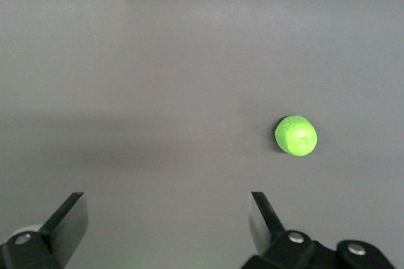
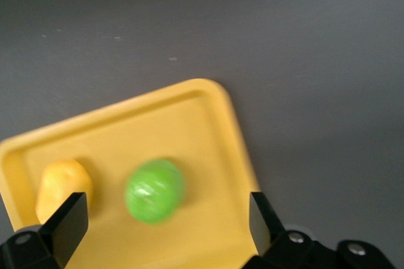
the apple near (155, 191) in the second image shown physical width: 8 cm.
